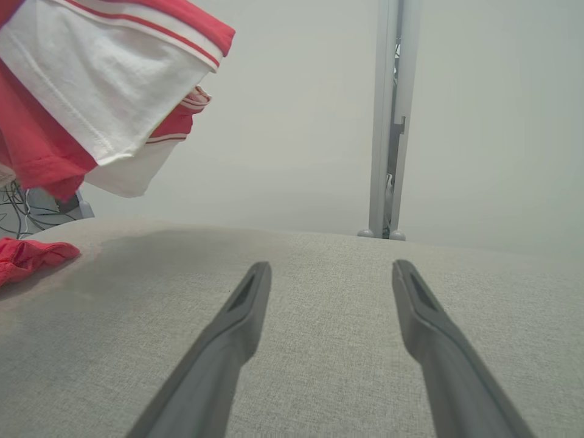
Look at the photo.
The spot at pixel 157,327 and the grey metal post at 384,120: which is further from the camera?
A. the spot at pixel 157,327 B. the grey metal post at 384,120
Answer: B
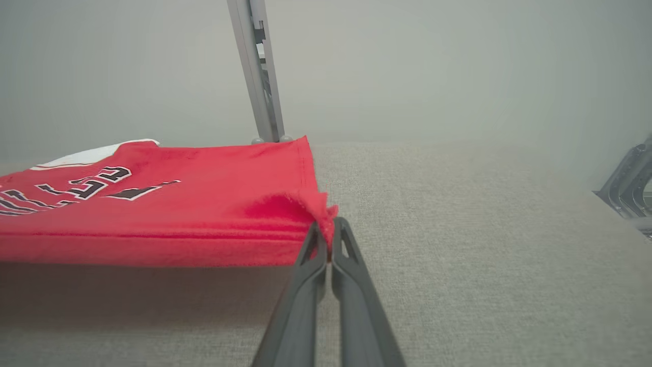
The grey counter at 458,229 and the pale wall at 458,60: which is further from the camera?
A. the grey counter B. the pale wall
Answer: B
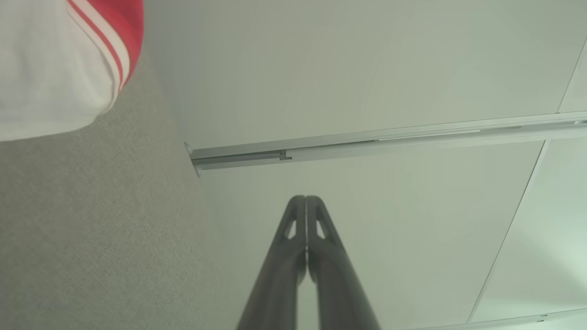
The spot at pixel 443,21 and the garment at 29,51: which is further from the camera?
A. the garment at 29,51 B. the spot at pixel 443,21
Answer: B
